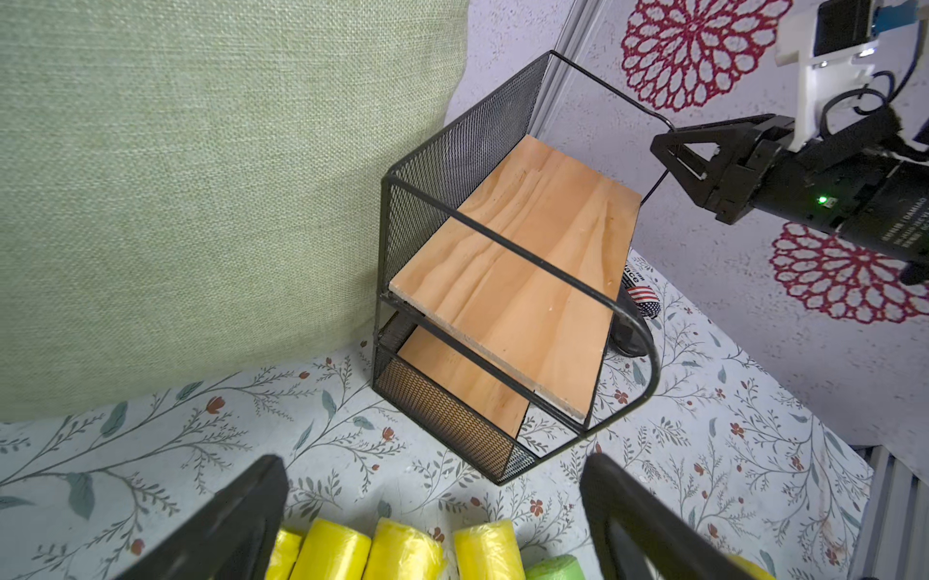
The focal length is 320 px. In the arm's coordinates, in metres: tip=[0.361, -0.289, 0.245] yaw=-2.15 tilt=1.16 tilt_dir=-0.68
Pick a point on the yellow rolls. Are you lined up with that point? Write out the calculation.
Yellow rolls: pixel (402, 550)
Where the gripper would land if lowered vertically: (381, 529)
Offset right in the image ≈ 0.017 m
Offset up in the image ≈ -0.012 m
Image right, in the arm's axes = (cos(yaw), sin(yaw)) = (cos(-2.15), sin(-2.15)) = (-0.547, -0.837)
Image up, in the arm's axes = (-sin(yaw), cos(yaw)) = (0.837, -0.547)
Move = offset right × image right + offset up × image up = 0.017 × (-0.547, -0.837) + (-0.012) × (0.837, -0.547) = (-0.019, -0.008) m
Target = tip + move = (0.361, -0.289) + (-0.019, -0.008) = (0.342, -0.297) m
Length of the move = √((-0.019)² + (-0.008)²) = 0.021 m
Lined up (within 0.02 m)? 0.021 ≥ 0.02, so no
